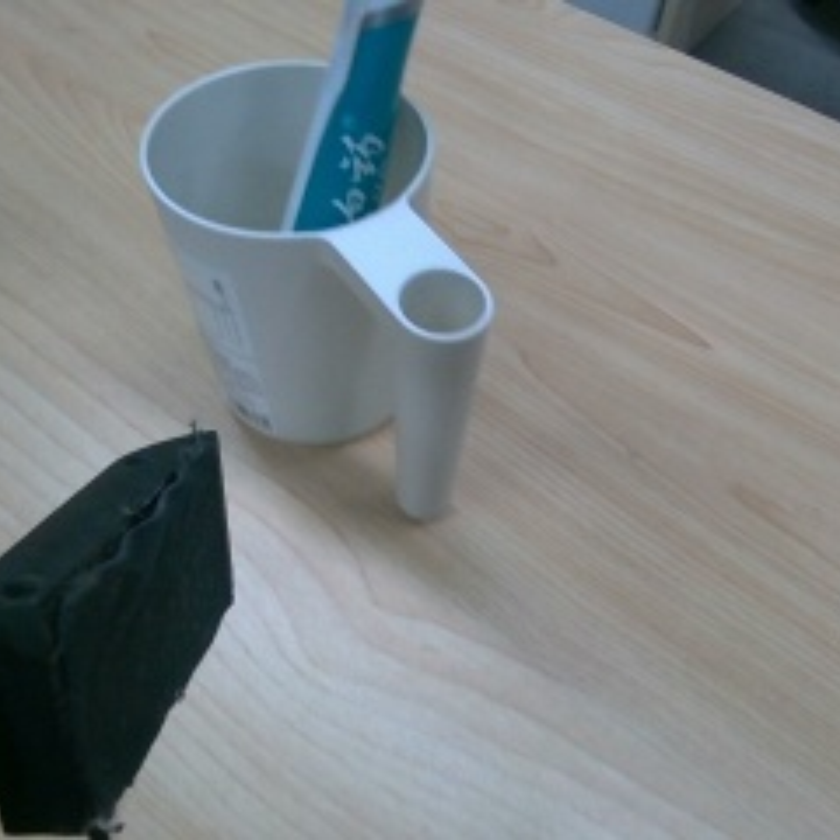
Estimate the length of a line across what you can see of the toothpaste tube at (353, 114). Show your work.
Actual size ≈ 1.9 cm
Edges: (320, 105), (390, 125)
Apparent size = √((390 - 320)² + (125 - 105)²) = 73 px
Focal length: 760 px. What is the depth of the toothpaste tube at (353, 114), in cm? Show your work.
Depth = focal length × actual size / apparent size = 760 × 1.9 / 73 = 19.8 cm
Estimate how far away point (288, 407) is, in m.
0.234
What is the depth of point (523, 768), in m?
0.207
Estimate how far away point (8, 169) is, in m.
0.324
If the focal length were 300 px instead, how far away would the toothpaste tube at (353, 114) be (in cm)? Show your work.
Depth = focal length × actual size / apparent size = 300 × 1.9 / 73 = 7.8 cm
